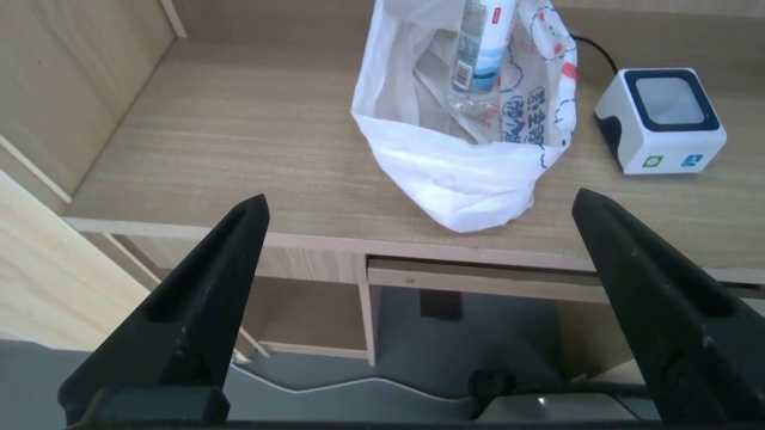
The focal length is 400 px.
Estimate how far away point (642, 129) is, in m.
0.41
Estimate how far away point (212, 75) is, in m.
0.53
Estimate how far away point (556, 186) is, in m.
0.44
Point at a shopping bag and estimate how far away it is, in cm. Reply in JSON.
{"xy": [460, 179], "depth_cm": 36.8}
